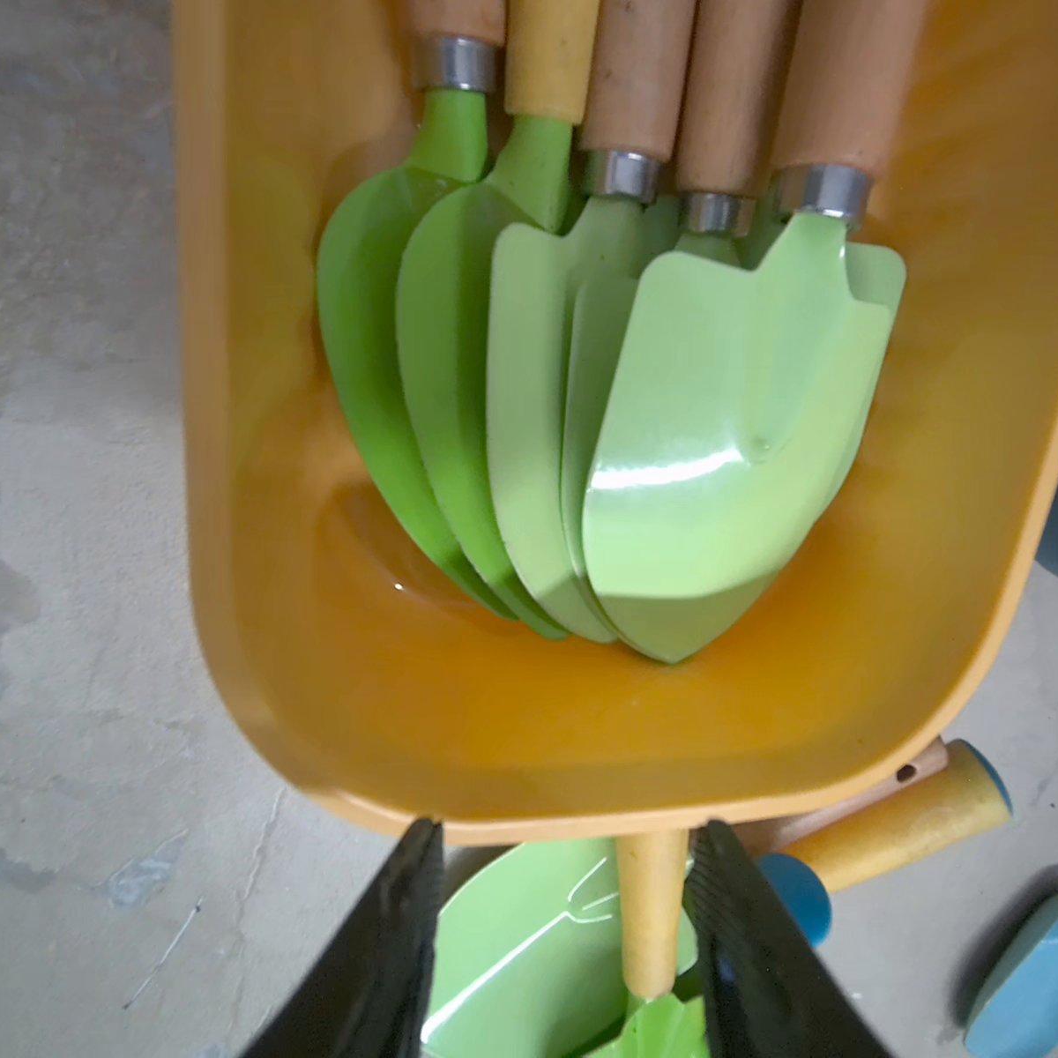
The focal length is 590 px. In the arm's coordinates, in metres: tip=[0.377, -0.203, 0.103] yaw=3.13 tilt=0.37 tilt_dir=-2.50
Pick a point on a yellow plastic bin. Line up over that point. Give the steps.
Yellow plastic bin: pixel (1035, 218)
Going straight down, the gripper lands at: (524, 685)
Offset right in the image: about 0.105 m
Offset up in the image: about 0.098 m
Image right, in the arm's axes = (cos(yaw), sin(yaw)) = (cos(3.13), sin(3.13)) = (-1.000, 0.012)
Image up, in the arm's axes = (-sin(yaw), cos(yaw)) = (-0.012, -1.000)
Move = offset right * image right + offset up * image up = 0.105 * (-1.000, 0.012) + 0.098 * (-0.012, -1.000) = (-0.106, -0.097) m
Target = tip + move = (0.377, -0.203) + (-0.106, -0.097) = (0.271, -0.300) m
Distance to move = sqrt((-0.106)^2 + (-0.097)^2) = 0.144 m
Lined up before moving (within 0.02 m)? 0.144 >= 0.02, so no
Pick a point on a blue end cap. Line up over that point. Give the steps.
Blue end cap: pixel (800, 887)
Going straight down, the gripper lands at: (524, 685)
Offset right in the image: about 0.077 m
Offset up in the image: about -0.068 m
Image right, in the arm's axes = (cos(yaw), sin(yaw)) = (cos(3.13), sin(3.13)) = (-1.000, 0.012)
Image up, in the arm's axes = (-sin(yaw), cos(yaw)) = (-0.012, -1.000)
Move = offset right * image right + offset up * image up = 0.077 * (-1.000, 0.012) + (-0.068) * (-0.012, -1.000) = (-0.076, 0.069) m
Target = tip + move = (0.377, -0.203) + (-0.076, 0.069) = (0.301, -0.134) m
Distance to move = sqrt((-0.076)^2 + 0.069^2) = 0.103 m
Lined up before moving (within 0.02 m)? 0.103 >= 0.02, so no
